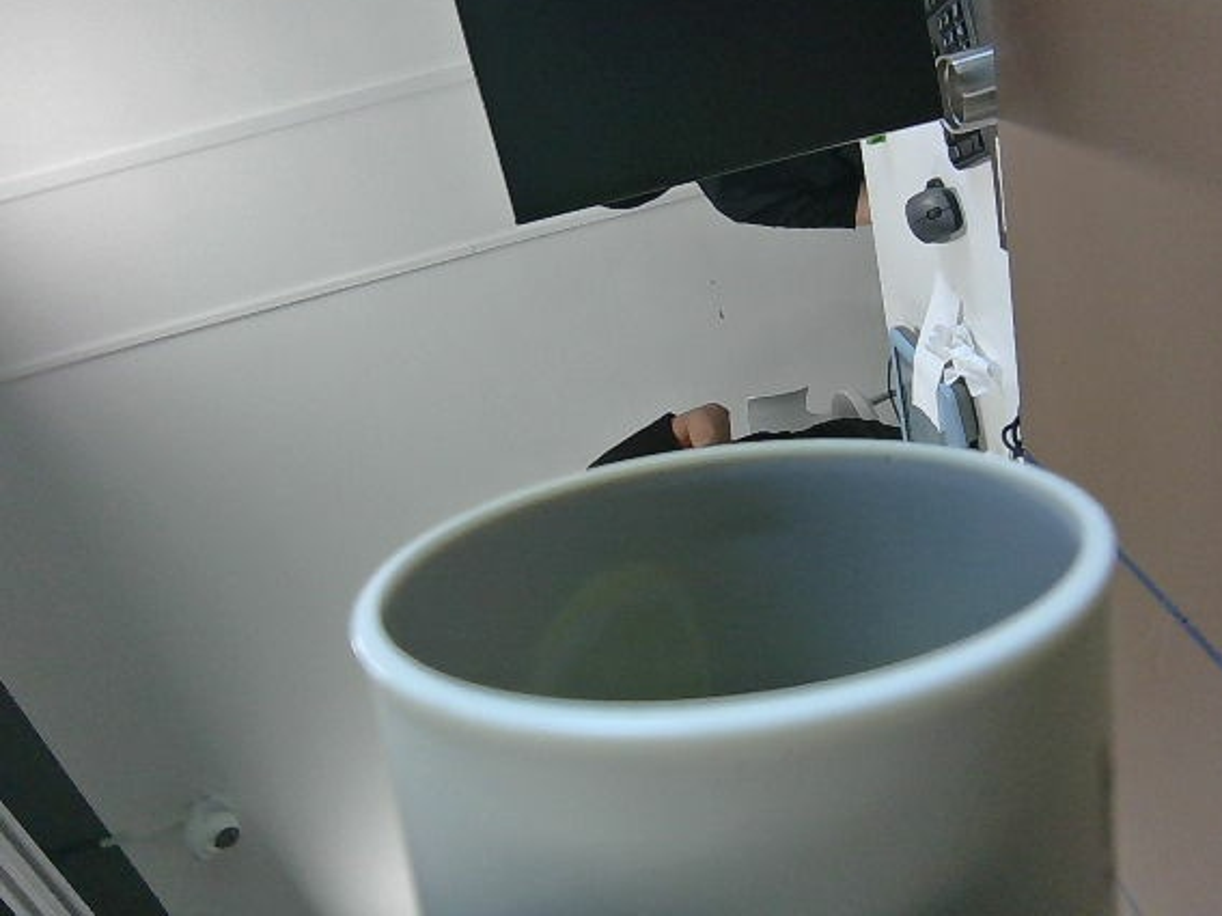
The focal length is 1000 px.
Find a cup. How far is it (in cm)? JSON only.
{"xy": [716, 755], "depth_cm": 8.3}
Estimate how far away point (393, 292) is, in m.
2.64
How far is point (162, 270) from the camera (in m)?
2.54
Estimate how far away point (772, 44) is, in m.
0.70
